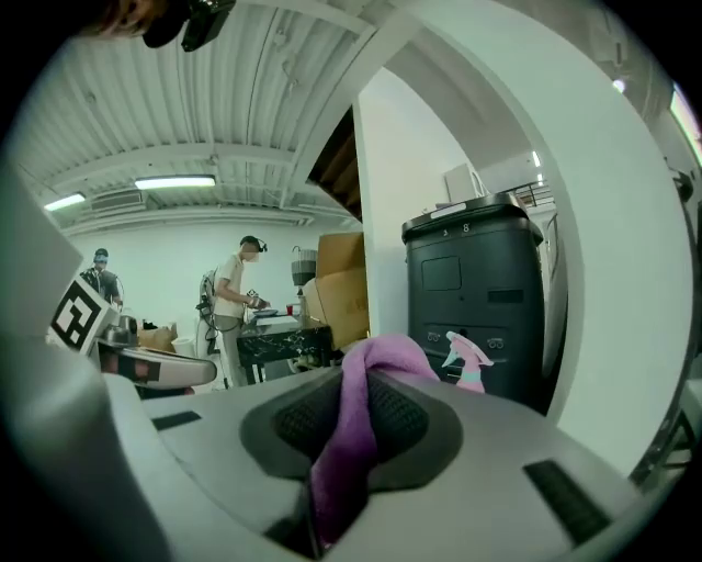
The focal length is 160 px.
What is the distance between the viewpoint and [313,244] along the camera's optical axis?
3644 mm

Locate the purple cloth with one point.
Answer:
(349,451)

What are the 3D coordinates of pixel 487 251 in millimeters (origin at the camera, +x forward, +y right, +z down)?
(460, 446, -117)

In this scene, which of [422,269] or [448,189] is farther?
[448,189]

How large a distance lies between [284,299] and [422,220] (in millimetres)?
3155

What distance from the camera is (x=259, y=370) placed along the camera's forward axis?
1.499 m

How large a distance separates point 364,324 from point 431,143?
207.8cm

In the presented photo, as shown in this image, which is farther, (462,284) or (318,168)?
(318,168)

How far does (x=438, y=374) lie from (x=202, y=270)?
145.51 inches

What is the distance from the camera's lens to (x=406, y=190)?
1.061 metres

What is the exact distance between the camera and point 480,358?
20.8cm

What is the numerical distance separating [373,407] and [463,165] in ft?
6.742

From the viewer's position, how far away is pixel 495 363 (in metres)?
0.428

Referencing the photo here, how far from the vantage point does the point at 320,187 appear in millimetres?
2323

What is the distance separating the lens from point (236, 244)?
9.119ft

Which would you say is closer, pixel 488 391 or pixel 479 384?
pixel 479 384

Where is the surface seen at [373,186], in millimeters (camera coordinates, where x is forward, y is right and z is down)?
(903, 116, -607)

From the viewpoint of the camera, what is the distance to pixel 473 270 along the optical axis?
1.629 ft
